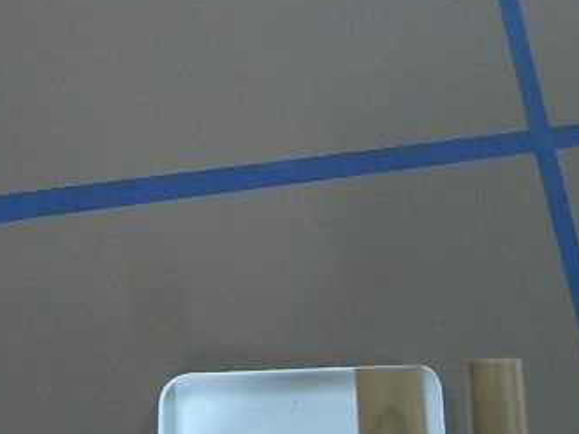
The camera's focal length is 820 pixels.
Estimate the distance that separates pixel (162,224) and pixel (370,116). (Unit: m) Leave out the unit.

0.097

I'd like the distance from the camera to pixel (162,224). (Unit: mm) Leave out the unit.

306

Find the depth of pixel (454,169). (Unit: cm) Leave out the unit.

34.2

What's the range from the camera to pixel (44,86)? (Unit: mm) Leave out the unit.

304

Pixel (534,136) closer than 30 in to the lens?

yes

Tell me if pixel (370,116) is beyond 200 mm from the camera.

yes

